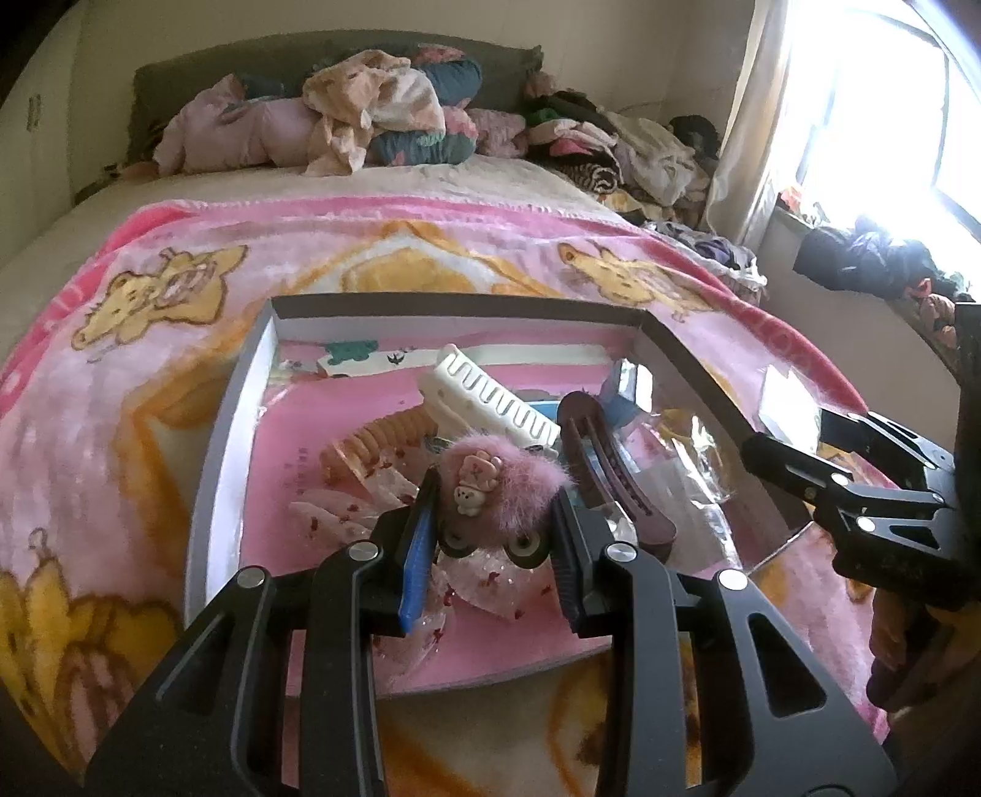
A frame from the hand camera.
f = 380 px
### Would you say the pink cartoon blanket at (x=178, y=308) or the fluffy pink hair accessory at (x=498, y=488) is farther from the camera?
pink cartoon blanket

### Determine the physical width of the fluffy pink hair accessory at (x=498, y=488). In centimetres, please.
3.3

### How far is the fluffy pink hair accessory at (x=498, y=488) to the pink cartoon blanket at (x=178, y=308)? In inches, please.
13.0

